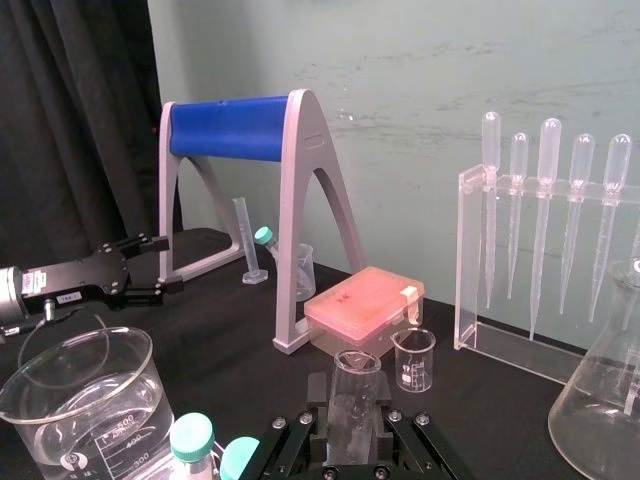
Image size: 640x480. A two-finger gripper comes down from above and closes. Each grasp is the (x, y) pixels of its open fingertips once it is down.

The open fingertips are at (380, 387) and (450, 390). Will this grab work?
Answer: No

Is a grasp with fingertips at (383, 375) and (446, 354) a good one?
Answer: Yes

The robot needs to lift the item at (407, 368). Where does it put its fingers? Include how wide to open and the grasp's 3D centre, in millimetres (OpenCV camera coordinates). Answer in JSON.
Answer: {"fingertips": [[382, 362], [446, 364]], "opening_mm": 61, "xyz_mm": [88, 114, 382]}

